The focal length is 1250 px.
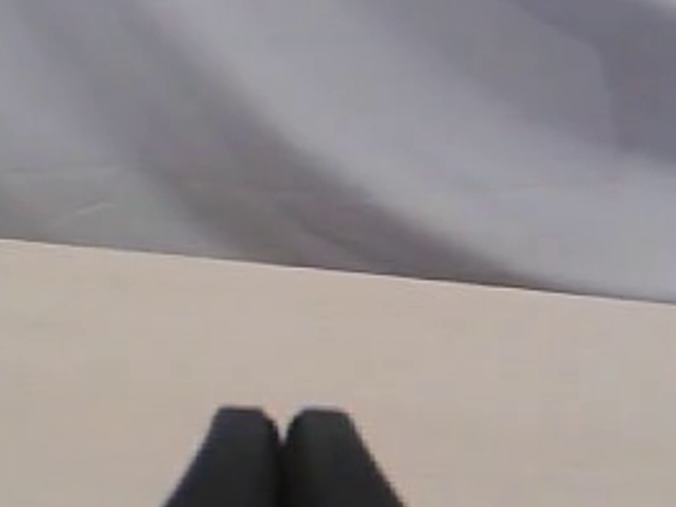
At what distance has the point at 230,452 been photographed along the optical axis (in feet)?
0.35

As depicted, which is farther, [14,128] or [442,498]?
[14,128]

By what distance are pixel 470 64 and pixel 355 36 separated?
11.1 cm

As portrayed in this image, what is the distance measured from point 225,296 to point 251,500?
59.6 centimetres

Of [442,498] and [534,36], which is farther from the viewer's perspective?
[534,36]

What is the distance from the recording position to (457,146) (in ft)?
3.91

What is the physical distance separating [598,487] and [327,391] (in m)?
0.13

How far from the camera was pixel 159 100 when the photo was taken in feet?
3.73

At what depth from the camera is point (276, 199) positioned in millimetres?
1192

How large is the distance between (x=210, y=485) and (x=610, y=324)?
24.79 inches

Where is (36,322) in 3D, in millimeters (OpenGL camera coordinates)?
(-155, -36, -640)

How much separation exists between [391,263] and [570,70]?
0.816 ft

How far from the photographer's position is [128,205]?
3.878 feet

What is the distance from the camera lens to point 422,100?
3.827 feet

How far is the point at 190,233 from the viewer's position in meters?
1.20

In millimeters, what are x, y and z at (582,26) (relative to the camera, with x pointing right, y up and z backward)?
(222, 207, -1155)

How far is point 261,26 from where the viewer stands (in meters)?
1.12

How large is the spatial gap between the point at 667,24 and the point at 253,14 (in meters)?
0.38

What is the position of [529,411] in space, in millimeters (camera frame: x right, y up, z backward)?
(90, -75, -613)

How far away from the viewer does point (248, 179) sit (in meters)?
1.18
